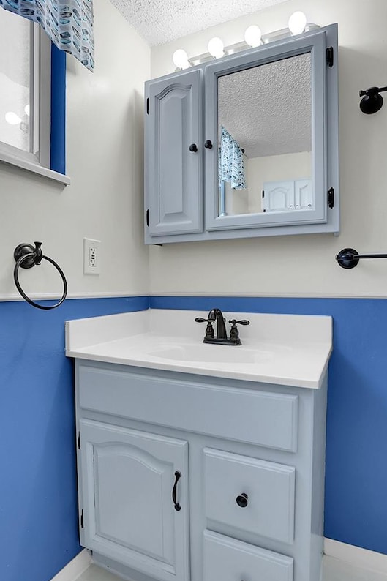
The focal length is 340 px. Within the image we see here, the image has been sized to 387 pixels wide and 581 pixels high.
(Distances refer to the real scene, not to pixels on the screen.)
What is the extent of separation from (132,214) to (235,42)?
881 millimetres

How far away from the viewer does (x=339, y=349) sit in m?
1.29

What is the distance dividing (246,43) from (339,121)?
52cm

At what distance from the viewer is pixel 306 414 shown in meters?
0.86

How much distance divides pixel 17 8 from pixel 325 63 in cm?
99

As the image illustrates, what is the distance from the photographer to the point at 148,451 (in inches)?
42.9

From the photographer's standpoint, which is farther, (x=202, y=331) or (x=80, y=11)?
(x=202, y=331)

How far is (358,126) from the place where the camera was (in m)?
1.24

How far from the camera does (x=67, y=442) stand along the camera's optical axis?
123 centimetres

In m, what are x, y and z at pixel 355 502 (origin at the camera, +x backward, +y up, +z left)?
(-1.29, -0.80, -0.62)

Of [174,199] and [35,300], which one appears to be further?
[174,199]

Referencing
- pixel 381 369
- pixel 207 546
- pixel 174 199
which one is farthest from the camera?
pixel 174 199

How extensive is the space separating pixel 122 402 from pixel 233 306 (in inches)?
24.2

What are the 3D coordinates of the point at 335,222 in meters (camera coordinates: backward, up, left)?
(-1.19, 0.24, -0.51)

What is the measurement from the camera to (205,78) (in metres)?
1.36

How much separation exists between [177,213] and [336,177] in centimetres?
65

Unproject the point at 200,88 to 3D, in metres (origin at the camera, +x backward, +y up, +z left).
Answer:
(-1.38, 0.84, -0.03)

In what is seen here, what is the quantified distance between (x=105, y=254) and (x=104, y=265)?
5 cm

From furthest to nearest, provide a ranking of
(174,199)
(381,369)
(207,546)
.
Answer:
(174,199)
(381,369)
(207,546)

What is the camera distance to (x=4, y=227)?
1004mm

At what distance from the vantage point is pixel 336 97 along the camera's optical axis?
1.17m

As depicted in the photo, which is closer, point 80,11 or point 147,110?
point 80,11

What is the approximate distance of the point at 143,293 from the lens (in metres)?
1.63
